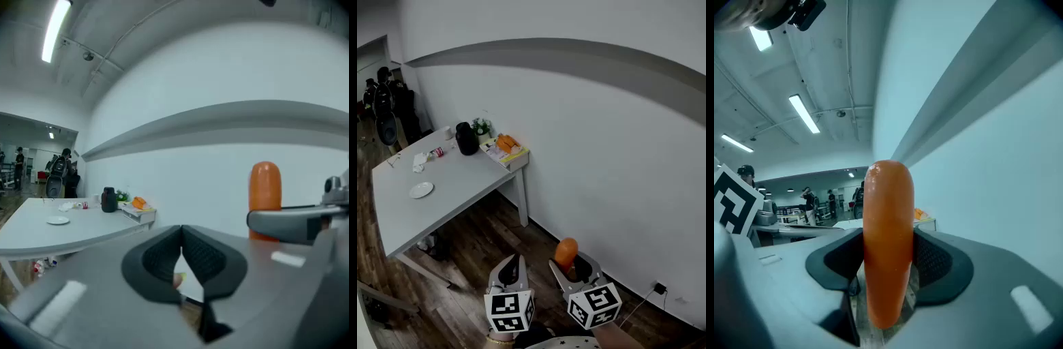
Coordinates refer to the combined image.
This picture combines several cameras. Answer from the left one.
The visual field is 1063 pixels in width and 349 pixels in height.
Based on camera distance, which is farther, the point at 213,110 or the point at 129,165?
the point at 129,165

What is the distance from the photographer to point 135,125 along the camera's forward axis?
783mm

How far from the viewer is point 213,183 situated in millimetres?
560

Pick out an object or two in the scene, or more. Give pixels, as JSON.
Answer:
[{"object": "food", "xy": [265, 197]}]

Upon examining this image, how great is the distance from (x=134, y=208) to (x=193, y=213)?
422 millimetres

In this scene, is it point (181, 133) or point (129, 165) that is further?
point (129, 165)

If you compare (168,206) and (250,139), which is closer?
(250,139)

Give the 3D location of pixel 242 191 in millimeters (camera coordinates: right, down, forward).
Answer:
(357, 88, 473)

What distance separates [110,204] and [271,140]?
3.969ft

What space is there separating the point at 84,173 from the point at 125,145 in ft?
6.716

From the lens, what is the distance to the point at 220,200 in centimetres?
53.2

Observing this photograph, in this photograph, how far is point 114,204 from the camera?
0.820 meters

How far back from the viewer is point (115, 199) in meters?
0.830

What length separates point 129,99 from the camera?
3.066ft

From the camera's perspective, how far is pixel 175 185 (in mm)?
698

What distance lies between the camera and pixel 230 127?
1.738 feet

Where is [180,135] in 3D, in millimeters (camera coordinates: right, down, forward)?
(41, -278, 713)

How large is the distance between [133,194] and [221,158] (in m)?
0.814
